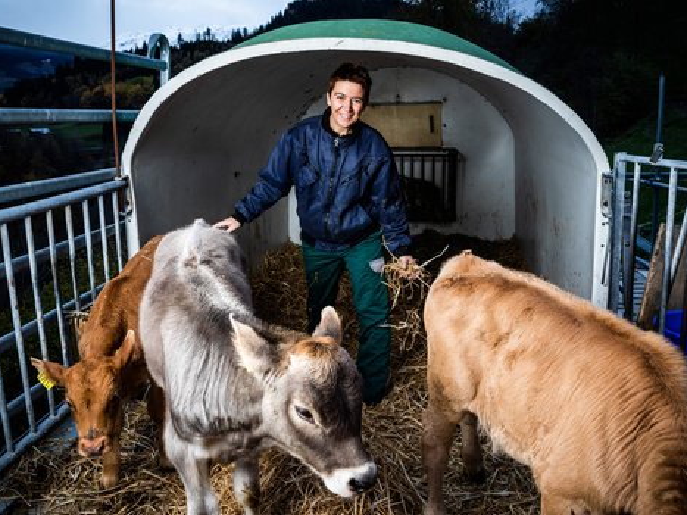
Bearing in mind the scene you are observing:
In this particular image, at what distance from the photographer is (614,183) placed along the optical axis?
14.5ft

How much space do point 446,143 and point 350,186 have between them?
475 cm

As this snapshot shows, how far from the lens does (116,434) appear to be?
3369 mm

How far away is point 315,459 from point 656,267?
3.09 m

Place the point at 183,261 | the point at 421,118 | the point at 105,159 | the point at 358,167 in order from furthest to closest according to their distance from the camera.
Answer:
1. the point at 105,159
2. the point at 421,118
3. the point at 358,167
4. the point at 183,261

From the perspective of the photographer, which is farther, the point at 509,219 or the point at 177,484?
the point at 509,219

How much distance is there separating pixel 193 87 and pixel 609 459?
4242mm

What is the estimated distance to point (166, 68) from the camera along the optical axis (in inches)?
250

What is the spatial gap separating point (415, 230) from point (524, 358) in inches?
258

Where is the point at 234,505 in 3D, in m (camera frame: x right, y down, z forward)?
(-0.66, 1.50, 3.74)

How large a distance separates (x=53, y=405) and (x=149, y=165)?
2.10 m

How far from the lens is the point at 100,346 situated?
3.49 metres

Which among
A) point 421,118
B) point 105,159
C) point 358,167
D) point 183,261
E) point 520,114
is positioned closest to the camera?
point 183,261

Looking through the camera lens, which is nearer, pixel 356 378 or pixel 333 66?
pixel 356 378

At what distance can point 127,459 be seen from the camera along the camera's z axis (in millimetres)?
4220

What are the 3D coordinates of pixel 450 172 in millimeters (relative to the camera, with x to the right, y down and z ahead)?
(1547, -1219, 8866)

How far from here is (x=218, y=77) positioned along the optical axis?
5.40 m

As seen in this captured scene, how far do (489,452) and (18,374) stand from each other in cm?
611

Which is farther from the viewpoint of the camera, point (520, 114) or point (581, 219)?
point (520, 114)

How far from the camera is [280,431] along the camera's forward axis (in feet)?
9.17

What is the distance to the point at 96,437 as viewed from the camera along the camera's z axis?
310 centimetres

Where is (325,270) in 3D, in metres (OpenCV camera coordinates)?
(-0.14, 0.10, 4.94)

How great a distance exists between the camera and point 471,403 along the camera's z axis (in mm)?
3219
